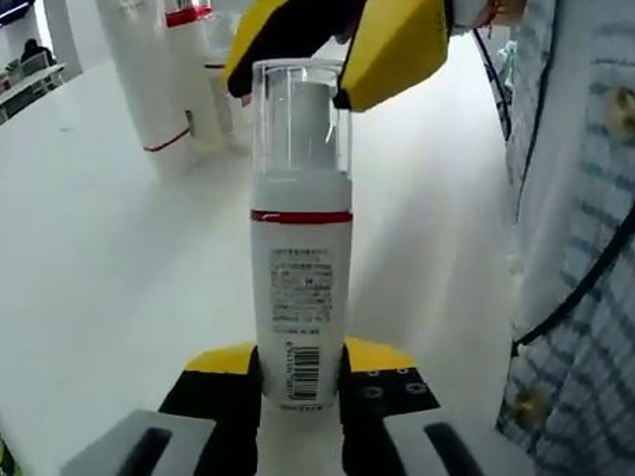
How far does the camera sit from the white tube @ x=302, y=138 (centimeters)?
The depth is 7.8 cm.
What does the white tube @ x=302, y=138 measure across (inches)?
About 1.1 in.
